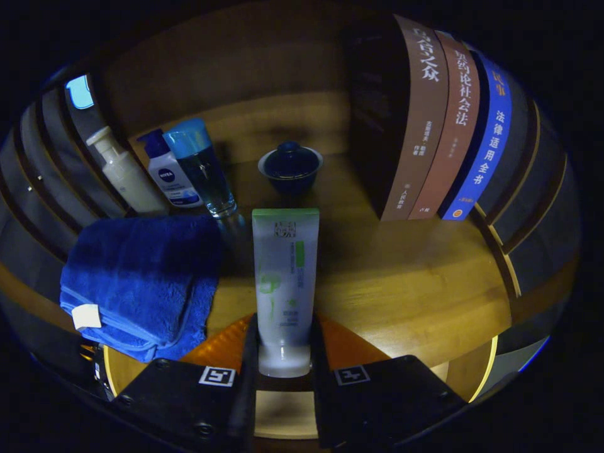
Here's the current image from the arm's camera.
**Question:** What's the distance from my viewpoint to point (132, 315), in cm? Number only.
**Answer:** 10.1

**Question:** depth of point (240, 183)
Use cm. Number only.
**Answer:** 28.6

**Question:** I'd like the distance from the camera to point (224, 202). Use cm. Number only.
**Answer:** 23.3

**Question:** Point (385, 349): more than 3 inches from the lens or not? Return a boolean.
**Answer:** True

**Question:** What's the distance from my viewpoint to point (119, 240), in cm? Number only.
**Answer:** 14.5

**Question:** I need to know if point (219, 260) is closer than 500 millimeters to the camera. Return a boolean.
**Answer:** True

